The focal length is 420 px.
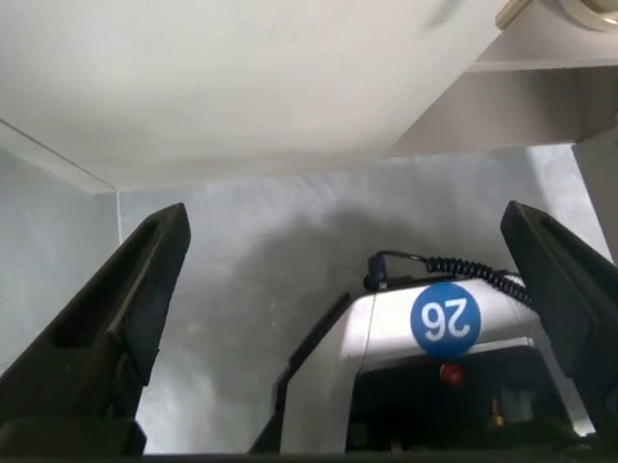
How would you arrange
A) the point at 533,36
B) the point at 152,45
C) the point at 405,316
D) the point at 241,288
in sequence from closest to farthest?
the point at 152,45
the point at 533,36
the point at 405,316
the point at 241,288

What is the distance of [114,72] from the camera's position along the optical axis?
309mm

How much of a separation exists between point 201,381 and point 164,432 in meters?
0.107

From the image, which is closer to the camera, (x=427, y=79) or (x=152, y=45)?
(x=152, y=45)

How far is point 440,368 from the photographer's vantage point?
54.3 centimetres

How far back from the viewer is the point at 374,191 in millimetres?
804

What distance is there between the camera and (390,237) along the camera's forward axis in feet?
2.635

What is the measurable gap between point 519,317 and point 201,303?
1.674 feet

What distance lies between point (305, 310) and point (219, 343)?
16.3cm

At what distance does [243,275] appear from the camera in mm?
757

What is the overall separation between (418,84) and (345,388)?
0.369m

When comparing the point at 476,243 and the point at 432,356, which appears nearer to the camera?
the point at 432,356

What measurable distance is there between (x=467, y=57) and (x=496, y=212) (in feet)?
1.790

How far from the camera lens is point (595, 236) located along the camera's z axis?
2.841ft

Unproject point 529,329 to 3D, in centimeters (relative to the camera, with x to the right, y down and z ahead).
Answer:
(30.3, 13.5, 56.3)

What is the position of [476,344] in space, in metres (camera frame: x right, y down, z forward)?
(0.225, 0.153, 0.552)

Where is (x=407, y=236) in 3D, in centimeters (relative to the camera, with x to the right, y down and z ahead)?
(19.0, 1.0, 80.9)

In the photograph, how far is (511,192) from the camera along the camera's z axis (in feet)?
2.783

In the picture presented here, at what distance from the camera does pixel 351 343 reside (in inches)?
20.94

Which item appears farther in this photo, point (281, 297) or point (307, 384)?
point (281, 297)

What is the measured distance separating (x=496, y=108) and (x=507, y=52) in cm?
31.3

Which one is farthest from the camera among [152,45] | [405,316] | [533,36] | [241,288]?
[241,288]

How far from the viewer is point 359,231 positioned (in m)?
0.794
